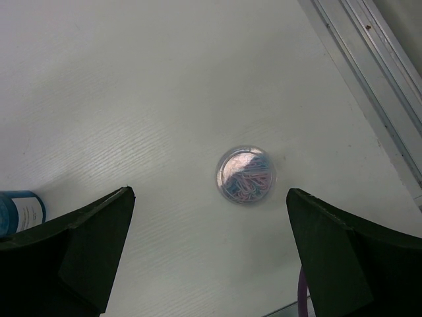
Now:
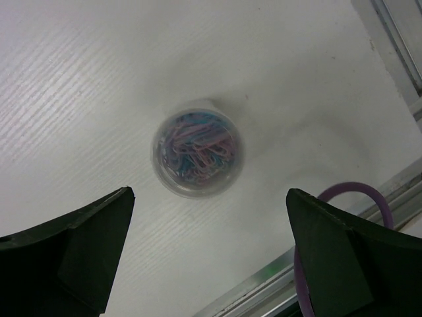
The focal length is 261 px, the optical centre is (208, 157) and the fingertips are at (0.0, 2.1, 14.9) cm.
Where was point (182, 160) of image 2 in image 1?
[232, 184]
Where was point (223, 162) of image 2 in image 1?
[260, 192]
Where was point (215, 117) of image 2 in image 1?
[262, 158]
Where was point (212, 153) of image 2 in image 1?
[254, 184]
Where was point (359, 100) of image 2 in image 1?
[369, 179]
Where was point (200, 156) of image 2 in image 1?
[245, 183]
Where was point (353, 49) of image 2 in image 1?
[365, 143]
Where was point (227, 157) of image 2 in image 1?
[263, 189]
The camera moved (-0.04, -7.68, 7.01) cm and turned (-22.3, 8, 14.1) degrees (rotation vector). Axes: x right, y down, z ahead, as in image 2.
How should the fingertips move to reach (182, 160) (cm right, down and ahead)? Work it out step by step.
Same point in image 1: (232, 184)
Lens distortion: small
Corrected for the turn = (232, 184) rotated by (22.3, -8, -14.1) degrees = (189, 79)
Disparity in y = 79 − 160 = -81 px
Pixels from centre = 79 − 157 = -78 px
Depth = (focal length × move down − pixels from centre × move ahead) ÷ disparity = (261 × (-7.68) − (-78) × 7.01) ÷ (-81) = (-2004.48 − (-546.78)) ÷ (-81) = -1457.7 ÷ (-81) = 18.0 cm
Right of the camera = (x − centre x) × depth ÷ focal length = (182 − 208) × 18.0 ÷ 261 = -1.8 cm
Down from the camera = (y − centre y) × depth ÷ focal length = (160 − 157) × 18.0 ÷ 261 = 0.2 cm
From the fingertips = (right, down, depth) − fingertips = (-1.8, 0.2, 18.0) − (0.0, 2.1, 14.9) = (-1.8, -1.9, 3.1) cm
Is that point where the fingertips would close? no
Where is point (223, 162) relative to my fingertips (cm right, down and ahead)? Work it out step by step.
Same point in image 1: (260, 192)
Lens distortion: small
Corrected for the turn = (260, 192) rotated by (22.3, -8, -14.1) degrees = (218, 80)
Disparity in y = 80 − 162 = -82 px
Pixels from centre = 80 − 157 = -77 px
Depth = (focal length × move down − pixels from centre × move ahead) ÷ disparity = (261 × (-7.68) − (-77) × 7.01) ÷ (-82) = (-2004.48 − (-539.77)) ÷ (-82) = -1464.71 ÷ (-82) = 17.9 cm
Right of the camera = (x − centre x) × depth ÷ focal length = (223 − 208) × 17.9 ÷ 261 = 1.0 cm
Down from the camera = (y − centre y) × depth ÷ focal length = (162 − 157) × 17.9 ÷ 261 = 0.3 cm
From the fingertips = (right, down, depth) − fingertips = (1.0, 0.3, 17.9) − (0.0, 2.1, 14.9) = (1.0, -1.8, 3.0) cm
Is that point where the fingertips would close? no
